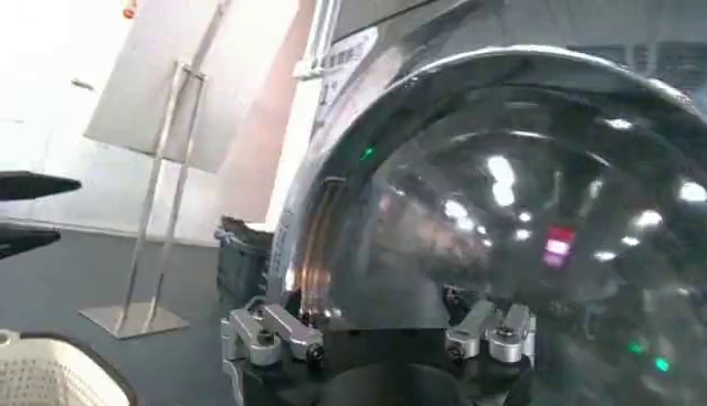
[INFO] less depth (the spot at (56, 220) vs the spot at (294, 146)): spot at (294, 146)
[INFO] less depth (the spot at (379, 45) vs the spot at (34, 35)): spot at (379, 45)
[INFO] less depth (the spot at (330, 264) vs the spot at (16, 129)): spot at (330, 264)
[INFO] estimated depth of the spot at (313, 239) (centimeters): 49
